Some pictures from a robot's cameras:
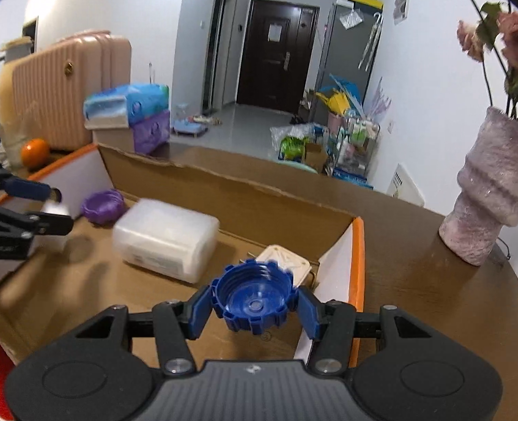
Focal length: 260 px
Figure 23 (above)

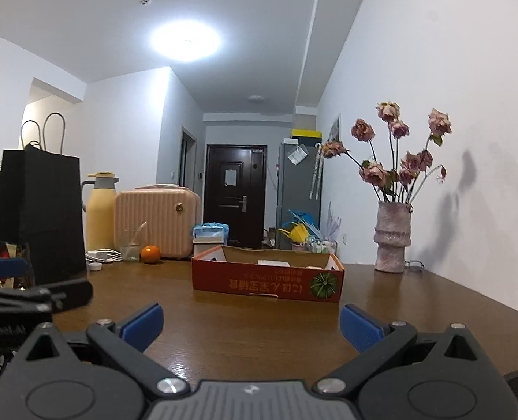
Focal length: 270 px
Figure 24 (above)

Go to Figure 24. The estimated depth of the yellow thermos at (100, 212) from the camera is 0.855 meters.
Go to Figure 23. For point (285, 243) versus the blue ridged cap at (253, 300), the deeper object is point (285, 243).
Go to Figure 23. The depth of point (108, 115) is 0.329 meters.
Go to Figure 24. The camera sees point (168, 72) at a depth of 2.987 meters.
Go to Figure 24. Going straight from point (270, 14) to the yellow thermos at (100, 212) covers 2.210 meters.
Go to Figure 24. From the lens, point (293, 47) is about 2.551 meters away.
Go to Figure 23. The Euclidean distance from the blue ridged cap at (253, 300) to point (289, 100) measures 4.485 meters.
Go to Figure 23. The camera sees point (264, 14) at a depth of 3.367 meters.
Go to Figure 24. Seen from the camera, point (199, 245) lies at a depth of 0.853 meters.
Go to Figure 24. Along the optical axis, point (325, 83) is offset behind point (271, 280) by 2.534 meters.
